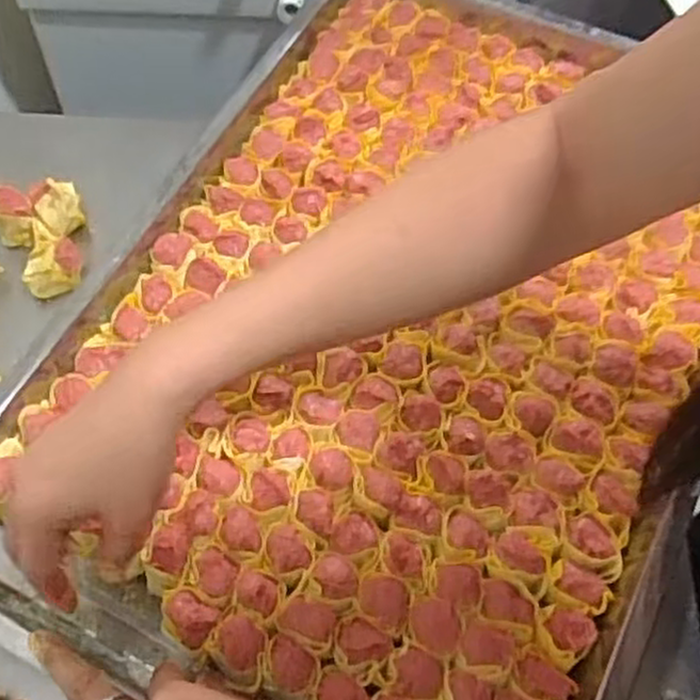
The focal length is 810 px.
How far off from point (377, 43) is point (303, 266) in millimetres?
365

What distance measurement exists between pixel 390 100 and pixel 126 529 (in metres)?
0.400

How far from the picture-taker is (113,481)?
360 mm

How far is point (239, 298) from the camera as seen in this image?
0.363 meters

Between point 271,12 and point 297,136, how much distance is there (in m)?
0.250

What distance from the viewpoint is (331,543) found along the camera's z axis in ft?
1.486

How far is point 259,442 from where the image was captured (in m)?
0.484

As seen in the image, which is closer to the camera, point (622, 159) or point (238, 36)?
point (622, 159)

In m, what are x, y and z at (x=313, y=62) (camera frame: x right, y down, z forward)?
(-0.029, -0.222, 0.648)

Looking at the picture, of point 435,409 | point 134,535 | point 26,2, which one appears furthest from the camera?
point 26,2

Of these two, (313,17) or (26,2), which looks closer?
(313,17)

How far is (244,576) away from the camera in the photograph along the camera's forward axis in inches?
17.27

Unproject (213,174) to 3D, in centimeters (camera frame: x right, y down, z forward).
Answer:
(-9.9, -12.7, 59.5)

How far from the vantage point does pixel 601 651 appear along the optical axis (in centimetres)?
43.6

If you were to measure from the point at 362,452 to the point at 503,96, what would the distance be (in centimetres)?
31.4

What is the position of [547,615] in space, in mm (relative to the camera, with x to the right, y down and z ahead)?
(108, 144, 437)

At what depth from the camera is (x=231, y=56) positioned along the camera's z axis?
0.848m

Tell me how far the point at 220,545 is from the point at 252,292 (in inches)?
6.46

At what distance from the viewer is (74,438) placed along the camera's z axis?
0.355 metres

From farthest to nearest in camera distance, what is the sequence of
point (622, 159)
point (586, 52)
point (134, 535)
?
point (586, 52), point (134, 535), point (622, 159)

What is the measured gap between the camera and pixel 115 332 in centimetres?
52.1

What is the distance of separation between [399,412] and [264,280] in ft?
0.537

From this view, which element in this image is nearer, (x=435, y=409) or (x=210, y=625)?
(x=210, y=625)
